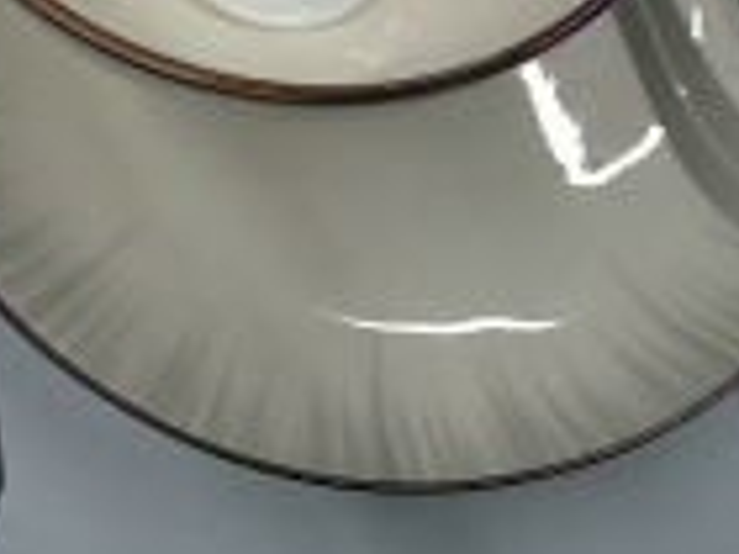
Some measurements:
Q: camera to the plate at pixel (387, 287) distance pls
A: Maybe 207 mm.
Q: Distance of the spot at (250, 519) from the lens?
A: Maybe 209 mm.
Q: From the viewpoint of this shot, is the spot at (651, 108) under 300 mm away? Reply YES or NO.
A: YES.
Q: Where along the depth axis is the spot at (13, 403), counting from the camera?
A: Roughly 204 mm from the viewpoint.
